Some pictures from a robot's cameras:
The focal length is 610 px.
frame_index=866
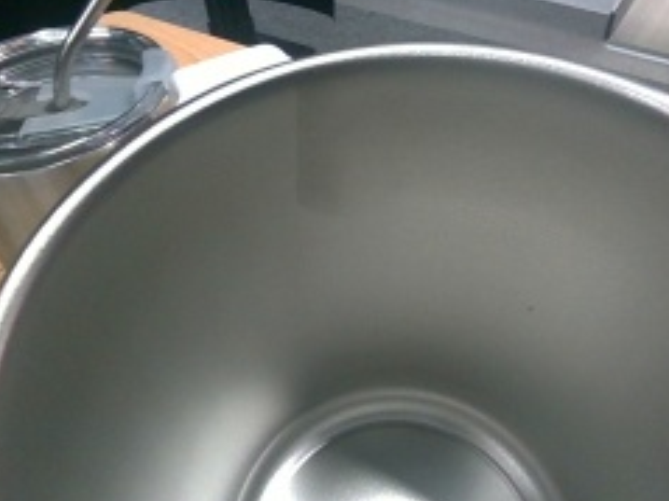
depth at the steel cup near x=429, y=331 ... 114 mm.
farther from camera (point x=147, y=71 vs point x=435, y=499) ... Point x=147, y=71.
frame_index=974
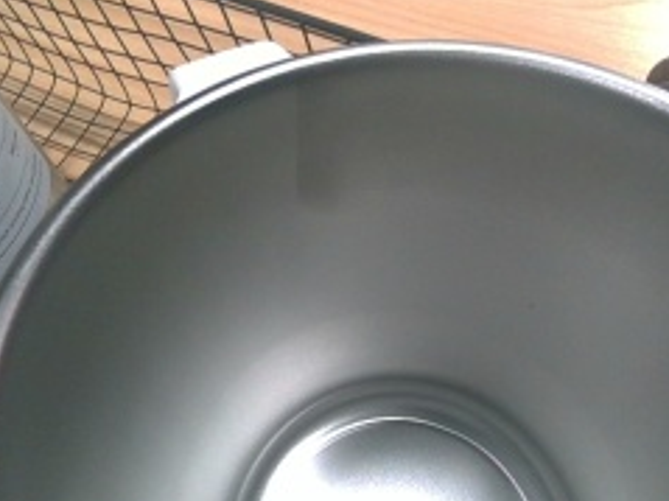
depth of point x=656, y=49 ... 239 mm.
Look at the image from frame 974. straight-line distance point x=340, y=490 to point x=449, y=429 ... 25 mm.
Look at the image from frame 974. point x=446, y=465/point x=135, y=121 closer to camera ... Point x=446, y=465.
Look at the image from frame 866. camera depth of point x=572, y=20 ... 1667 mm.
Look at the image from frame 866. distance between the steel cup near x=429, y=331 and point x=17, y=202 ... 146 mm.
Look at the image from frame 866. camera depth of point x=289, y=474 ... 114 mm.
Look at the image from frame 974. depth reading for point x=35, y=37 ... 279 mm.
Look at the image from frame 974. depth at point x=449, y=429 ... 123 mm.
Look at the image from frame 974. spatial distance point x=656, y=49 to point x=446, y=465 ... 203 mm.
